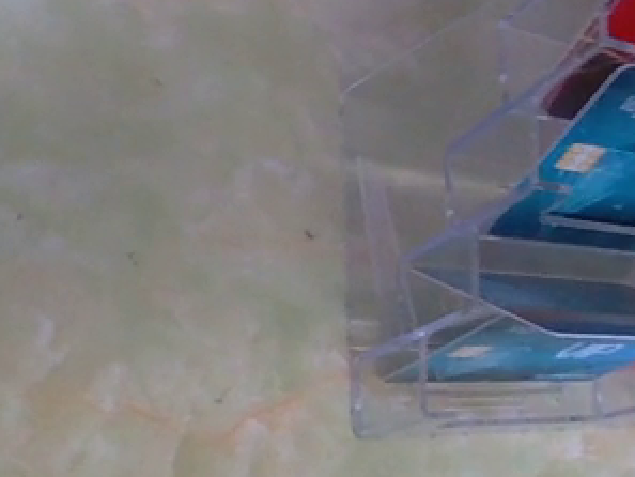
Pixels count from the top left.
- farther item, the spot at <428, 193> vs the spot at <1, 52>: the spot at <428, 193>
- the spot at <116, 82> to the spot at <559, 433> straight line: 0.179 m
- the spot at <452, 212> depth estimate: 0.271 m
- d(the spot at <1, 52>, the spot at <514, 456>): 0.190 m
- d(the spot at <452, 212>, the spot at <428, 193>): 0.011 m
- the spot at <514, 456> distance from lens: 0.265 m
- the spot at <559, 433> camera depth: 0.277 m
